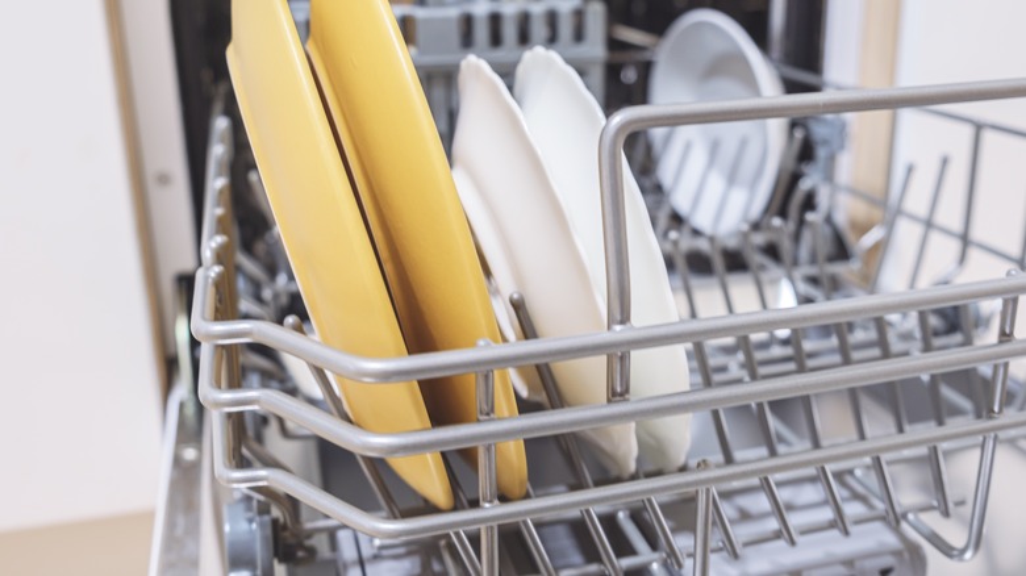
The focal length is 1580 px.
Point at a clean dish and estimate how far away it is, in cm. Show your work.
Location: (580, 197)
Opposite edges: (537, 48), (687, 454)
Apparent size = √((687 − 537)² + (454 − 48)²) = 433 px
Real size ≈ 19.5 cm
Depth = focal length × real size / apparent size = 1580 × 19.5 / 433 = 71.2 cm
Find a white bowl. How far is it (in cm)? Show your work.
Location: (714, 150)
Opposite edges: (701, 8), (725, 234)
Apparent size = √((725 − 701)² + (234 − 8)²) = 227 px
Real size ≈ 15.8 cm
Depth = focal length × real size / apparent size = 1580 × 15.8 / 227 = 110.0 cm
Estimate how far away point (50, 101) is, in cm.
79.7
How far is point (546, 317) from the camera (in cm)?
68.7
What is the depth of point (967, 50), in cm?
95.2
